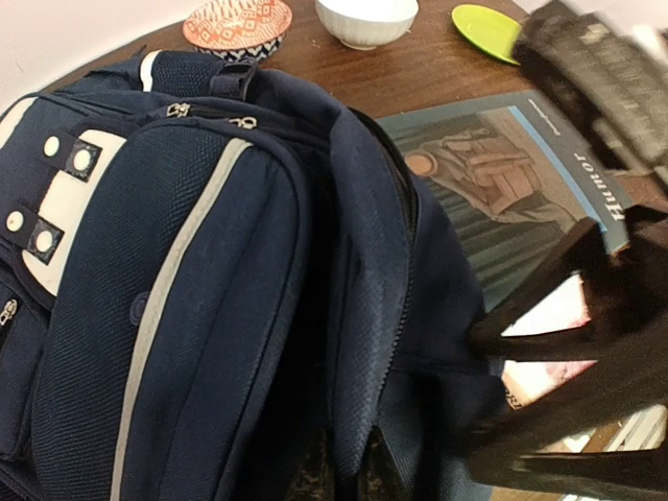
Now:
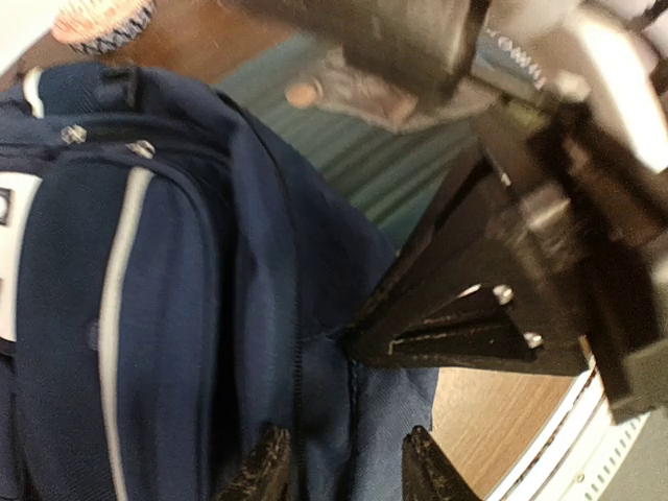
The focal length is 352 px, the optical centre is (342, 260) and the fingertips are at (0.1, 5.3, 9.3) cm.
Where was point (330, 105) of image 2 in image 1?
[442, 181]
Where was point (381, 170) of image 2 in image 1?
[481, 247]
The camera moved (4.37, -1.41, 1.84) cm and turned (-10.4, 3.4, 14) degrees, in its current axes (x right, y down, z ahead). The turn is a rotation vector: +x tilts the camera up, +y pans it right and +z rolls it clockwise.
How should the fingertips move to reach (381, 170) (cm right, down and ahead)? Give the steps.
In image 1: (481, 247)
Lens distortion: too large to triangulate
Estimated depth ≈ 19.7 cm
Right of the camera ≈ 2.2 cm
Down from the camera ≈ -5.2 cm
Offset = (right, down, depth) - fingertips = (2.2, -5.2, 19.7) - (0.1, 5.3, 9.3) = (2.1, -10.5, 10.4) cm
Between the fingers? no
